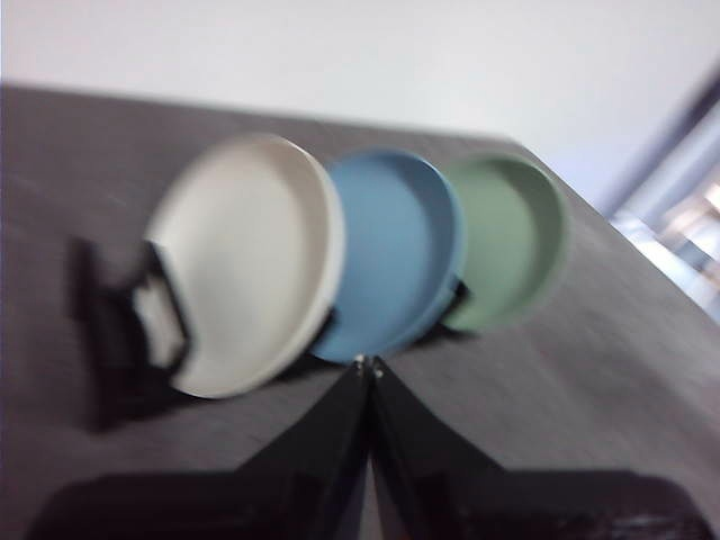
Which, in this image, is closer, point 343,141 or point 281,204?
point 281,204

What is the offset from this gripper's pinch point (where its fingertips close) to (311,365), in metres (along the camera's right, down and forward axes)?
(-0.053, 0.060, 0.339)

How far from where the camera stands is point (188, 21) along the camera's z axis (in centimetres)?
66.1

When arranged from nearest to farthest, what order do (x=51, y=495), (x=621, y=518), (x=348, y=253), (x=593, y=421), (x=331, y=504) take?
(x=621, y=518) → (x=331, y=504) → (x=51, y=495) → (x=348, y=253) → (x=593, y=421)

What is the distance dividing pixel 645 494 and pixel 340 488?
50mm

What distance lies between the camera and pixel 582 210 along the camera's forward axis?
999 millimetres

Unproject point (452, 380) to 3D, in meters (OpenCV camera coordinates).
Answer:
(0.087, 0.114, 0.528)

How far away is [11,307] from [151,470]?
6.92 inches

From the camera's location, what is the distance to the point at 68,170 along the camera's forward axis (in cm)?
53.9

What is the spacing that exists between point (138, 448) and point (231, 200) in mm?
200

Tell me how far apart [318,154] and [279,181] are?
0.392 meters

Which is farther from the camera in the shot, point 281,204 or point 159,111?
point 159,111

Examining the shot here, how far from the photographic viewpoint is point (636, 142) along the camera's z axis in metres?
1.456

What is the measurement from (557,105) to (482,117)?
21.2 cm

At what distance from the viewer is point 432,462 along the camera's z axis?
0.264 feet

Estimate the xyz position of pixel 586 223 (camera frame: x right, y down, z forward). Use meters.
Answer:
(0.410, -0.089, 0.965)

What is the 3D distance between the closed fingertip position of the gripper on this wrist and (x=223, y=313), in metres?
0.292

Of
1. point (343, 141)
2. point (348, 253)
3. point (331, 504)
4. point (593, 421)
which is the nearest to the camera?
point (331, 504)

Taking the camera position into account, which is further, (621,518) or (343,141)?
(343,141)

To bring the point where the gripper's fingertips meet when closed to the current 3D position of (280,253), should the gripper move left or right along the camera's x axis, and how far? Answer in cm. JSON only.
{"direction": "left", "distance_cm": 6.6}

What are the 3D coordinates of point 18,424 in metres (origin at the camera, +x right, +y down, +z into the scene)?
(-0.234, 0.103, 0.342)

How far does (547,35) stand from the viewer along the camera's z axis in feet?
3.181

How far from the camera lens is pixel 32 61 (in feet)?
1.982

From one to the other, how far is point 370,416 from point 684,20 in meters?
1.391

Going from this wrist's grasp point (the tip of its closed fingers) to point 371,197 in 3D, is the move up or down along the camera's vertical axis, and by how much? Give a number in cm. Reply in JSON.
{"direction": "up", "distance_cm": 9.6}

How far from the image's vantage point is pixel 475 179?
0.562 m

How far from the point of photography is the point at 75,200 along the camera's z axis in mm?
512
